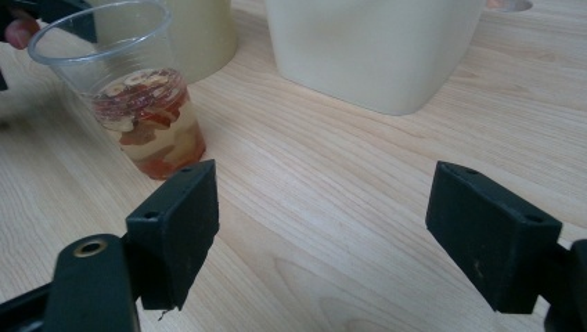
Quick one: depth of the cup @ (139, 104)?
[a] 44.4 cm [b] 26.8 cm [c] 9.7 cm [d] 16.1 cm
d
Range to the spot at pixel (460, 60)?
[a] 26.4 cm [b] 6.6 cm [c] 13.2 cm
a
Measure how far the cup @ (139, 104) and the spot at pixel (460, 60) are from each other.
[a] 6.1 cm [b] 12.6 cm [c] 25.9 cm
c
Could you estimate how far the spot at pixel (157, 151) is from the camera?
[a] 32.1 cm [b] 10.6 cm [c] 6.1 cm [d] 18.4 cm
d
Which is the closer of the two, the spot at pixel (526, 118) or the spot at pixel (539, 179)?
[a] the spot at pixel (526, 118) [b] the spot at pixel (539, 179)
b
